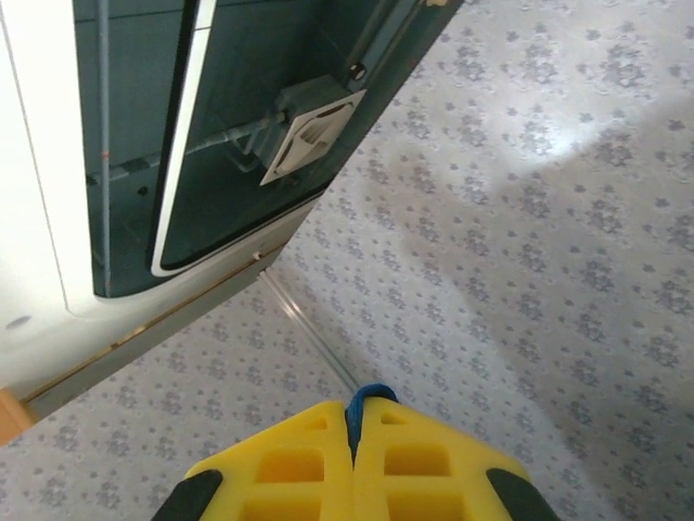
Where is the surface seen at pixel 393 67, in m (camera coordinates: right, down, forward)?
(0.380, -1.644, 3.590)

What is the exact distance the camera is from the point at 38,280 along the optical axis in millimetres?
2533

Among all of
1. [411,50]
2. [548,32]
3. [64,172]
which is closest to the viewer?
[548,32]

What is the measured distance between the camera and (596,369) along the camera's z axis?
0.63 m

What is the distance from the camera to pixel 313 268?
3.186 ft

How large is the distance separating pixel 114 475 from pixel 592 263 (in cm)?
88.6

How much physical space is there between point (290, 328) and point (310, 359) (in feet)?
0.31

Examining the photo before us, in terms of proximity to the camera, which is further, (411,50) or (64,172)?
(411,50)

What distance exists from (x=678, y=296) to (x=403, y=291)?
42.7 cm

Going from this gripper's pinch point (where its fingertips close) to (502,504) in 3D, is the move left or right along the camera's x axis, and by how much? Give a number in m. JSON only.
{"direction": "right", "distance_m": 0.019}

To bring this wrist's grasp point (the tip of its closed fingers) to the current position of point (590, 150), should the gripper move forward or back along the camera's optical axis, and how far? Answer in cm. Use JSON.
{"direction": "forward", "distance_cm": 40.9}

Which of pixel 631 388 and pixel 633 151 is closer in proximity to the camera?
pixel 633 151

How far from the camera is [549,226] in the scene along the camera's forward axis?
57.9 cm

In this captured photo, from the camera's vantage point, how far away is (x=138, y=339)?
436.8 centimetres

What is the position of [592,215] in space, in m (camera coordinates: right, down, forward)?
(0.311, -0.058, 0.536)

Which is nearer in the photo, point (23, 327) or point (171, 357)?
point (171, 357)

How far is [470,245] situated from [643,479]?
1.520ft

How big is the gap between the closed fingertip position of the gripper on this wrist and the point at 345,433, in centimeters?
1.9

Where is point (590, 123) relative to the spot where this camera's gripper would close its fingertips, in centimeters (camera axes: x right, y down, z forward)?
(28.1, -19.6, 39.6)

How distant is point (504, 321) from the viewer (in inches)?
27.62

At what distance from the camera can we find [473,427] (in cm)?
87.6

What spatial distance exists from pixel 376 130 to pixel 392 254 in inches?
9.02

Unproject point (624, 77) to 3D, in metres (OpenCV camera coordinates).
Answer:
(0.296, -0.197, 0.450)

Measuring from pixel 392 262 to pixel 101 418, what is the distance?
0.64m

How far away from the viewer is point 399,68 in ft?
11.68

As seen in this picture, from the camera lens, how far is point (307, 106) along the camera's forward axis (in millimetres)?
3368

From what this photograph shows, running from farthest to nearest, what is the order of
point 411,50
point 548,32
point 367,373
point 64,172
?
point 411,50 → point 64,172 → point 367,373 → point 548,32
